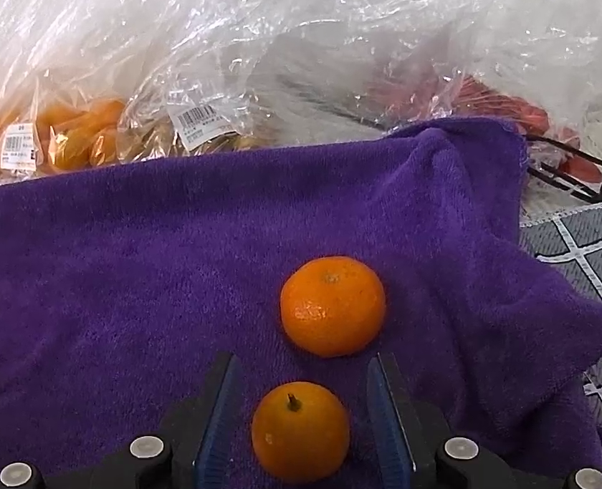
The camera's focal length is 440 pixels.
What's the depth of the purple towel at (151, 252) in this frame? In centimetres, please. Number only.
21.9
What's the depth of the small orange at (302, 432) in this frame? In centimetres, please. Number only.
11.7
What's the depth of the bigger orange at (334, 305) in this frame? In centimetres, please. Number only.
15.7
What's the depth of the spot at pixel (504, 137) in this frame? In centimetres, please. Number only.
22.6
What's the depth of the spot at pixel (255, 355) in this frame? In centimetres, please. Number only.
16.8
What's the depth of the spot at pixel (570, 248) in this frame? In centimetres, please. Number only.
20.5
